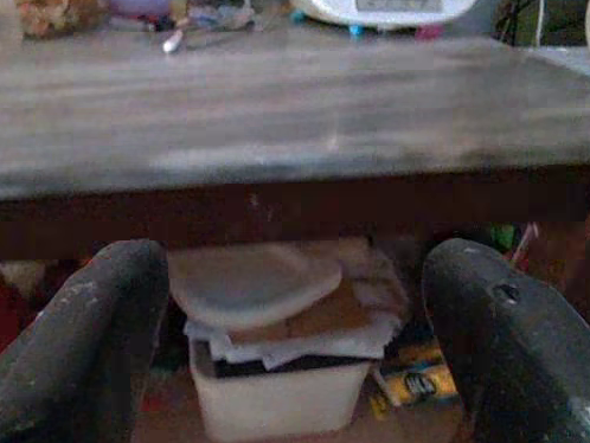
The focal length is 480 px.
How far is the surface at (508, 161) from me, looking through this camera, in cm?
36 centimetres
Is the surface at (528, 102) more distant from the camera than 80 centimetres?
no
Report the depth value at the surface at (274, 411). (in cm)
84 centimetres
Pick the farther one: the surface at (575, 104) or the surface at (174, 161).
the surface at (575, 104)
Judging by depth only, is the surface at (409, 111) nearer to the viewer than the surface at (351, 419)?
yes
